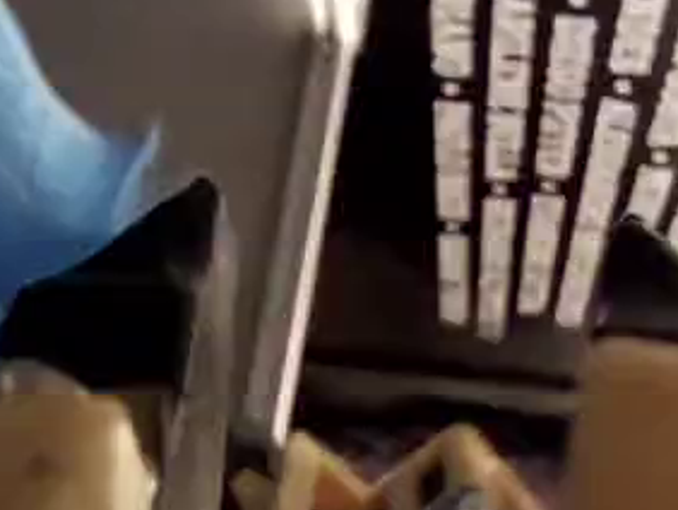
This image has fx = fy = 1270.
[INFO] depth of the spot at pixel x=441, y=393: 1.64 meters
[INFO] direct distance the spot at pixel x=299, y=220–the spot at pixel x=332, y=354: 0.90 meters
[INFO] larger camera distance the spot at pixel x=323, y=376 or the spot at pixel x=299, y=220: the spot at pixel x=323, y=376
[INFO] lens-to-spot at pixel x=332, y=354 distance: 1.65 meters
[INFO] distance from the spot at pixel x=441, y=393 to the spot at pixel x=323, y=376: 0.16 meters
